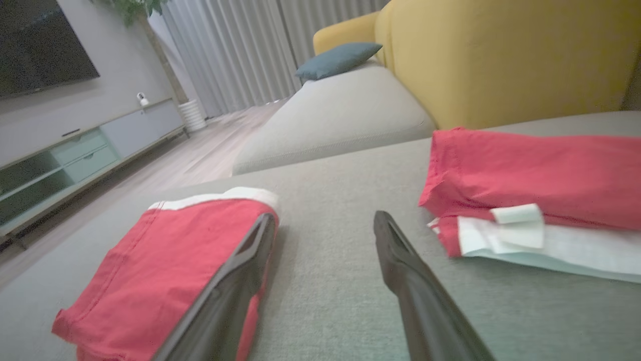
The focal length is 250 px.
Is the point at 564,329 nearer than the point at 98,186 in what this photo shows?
Yes

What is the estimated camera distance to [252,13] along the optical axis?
126.38 inches

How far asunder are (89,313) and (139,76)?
3598 millimetres

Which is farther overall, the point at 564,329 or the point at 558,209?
the point at 558,209

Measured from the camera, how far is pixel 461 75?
0.468 meters

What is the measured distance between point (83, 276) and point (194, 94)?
421.3cm

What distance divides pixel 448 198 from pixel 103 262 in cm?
30.2

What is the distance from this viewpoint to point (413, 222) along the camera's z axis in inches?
8.83

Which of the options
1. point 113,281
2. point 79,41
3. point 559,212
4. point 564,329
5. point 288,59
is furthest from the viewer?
point 288,59

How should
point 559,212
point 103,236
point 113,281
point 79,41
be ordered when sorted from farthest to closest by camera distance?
point 79,41 → point 103,236 → point 113,281 → point 559,212

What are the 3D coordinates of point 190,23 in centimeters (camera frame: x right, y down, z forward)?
(-183.5, -247.8, 335.8)

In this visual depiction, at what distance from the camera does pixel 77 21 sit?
85.31 inches

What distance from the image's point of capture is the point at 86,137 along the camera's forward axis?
1.903 m

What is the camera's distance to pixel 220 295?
0.069 m

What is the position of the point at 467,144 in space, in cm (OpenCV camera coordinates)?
(13.8, -5.3, 23.0)

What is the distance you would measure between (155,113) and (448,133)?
10.281 ft

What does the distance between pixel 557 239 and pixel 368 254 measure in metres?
0.128

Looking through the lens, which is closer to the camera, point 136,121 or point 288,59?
point 136,121

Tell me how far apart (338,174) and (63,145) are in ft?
7.931

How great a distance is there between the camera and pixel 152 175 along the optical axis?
6.830 feet

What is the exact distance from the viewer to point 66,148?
1.767m

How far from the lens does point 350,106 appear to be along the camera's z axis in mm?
716

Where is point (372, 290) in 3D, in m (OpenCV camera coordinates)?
(0.038, 0.066, 0.182)
